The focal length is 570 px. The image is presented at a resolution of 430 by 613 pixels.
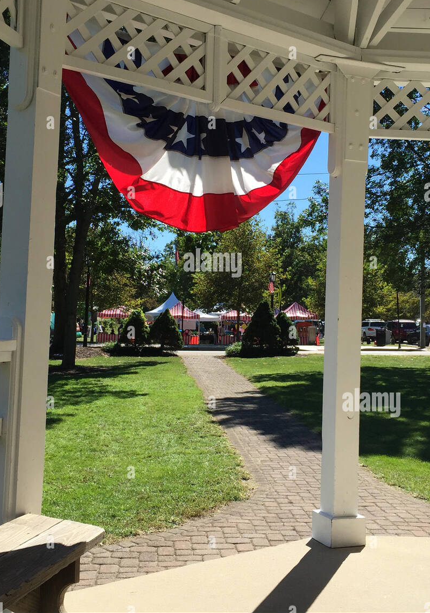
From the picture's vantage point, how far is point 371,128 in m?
4.26

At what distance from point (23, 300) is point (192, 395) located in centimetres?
944

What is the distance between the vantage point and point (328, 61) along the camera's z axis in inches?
159

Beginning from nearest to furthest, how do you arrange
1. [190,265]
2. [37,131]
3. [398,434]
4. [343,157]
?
1. [37,131]
2. [343,157]
3. [398,434]
4. [190,265]

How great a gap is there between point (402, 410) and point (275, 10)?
8.90m

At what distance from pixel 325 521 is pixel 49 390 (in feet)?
29.1

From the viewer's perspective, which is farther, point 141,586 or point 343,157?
point 343,157

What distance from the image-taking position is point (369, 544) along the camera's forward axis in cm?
426

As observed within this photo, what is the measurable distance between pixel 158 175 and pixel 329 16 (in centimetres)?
196

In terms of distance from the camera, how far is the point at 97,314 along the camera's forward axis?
40816 millimetres

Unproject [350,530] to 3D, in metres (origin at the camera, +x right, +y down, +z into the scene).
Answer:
(0.99, 1.63, 4.19)

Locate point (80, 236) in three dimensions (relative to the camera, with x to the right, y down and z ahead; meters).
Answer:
(-3.61, -1.89, 15.19)

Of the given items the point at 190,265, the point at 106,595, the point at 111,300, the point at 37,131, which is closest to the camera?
the point at 37,131

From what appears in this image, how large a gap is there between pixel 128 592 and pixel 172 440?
190 inches

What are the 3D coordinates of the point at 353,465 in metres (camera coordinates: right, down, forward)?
(1.01, 1.17, 4.20)

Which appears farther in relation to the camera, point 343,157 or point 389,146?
point 389,146

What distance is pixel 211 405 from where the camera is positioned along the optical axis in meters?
11.1

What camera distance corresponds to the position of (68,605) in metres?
3.22

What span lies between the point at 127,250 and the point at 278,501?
1317 cm

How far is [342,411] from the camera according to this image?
4.18 m

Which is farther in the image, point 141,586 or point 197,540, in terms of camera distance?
point 197,540

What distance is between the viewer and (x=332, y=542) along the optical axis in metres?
4.16

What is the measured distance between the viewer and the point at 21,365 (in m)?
2.80
